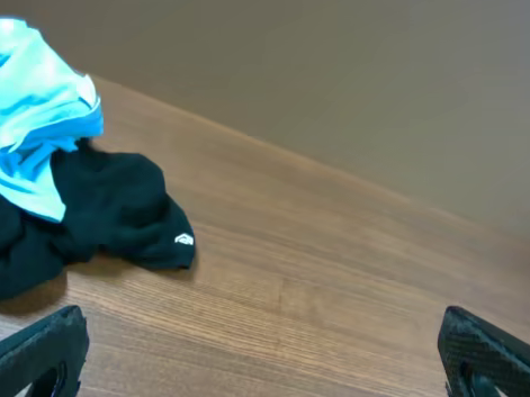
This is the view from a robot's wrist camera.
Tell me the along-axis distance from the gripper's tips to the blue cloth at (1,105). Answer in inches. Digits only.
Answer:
9.4
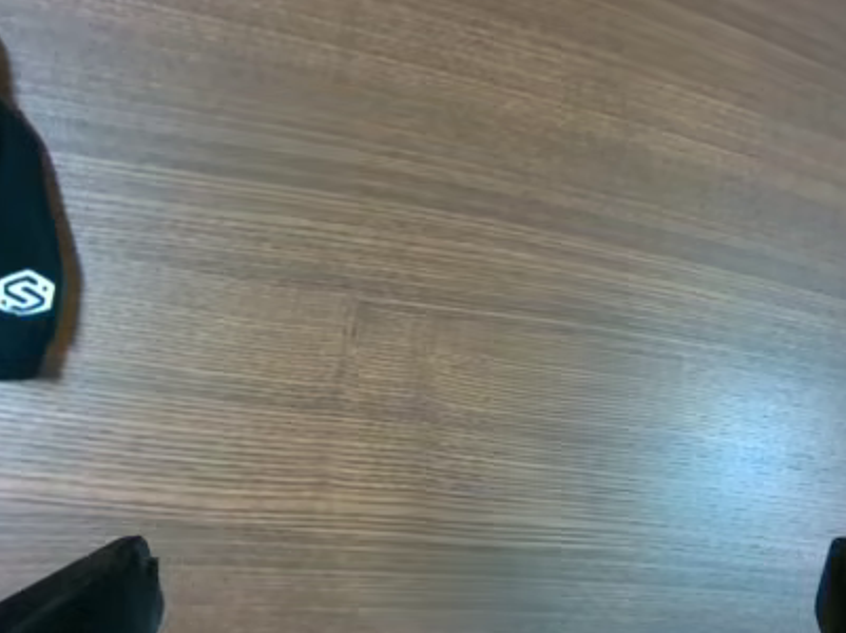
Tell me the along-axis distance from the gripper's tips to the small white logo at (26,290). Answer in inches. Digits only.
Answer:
6.3
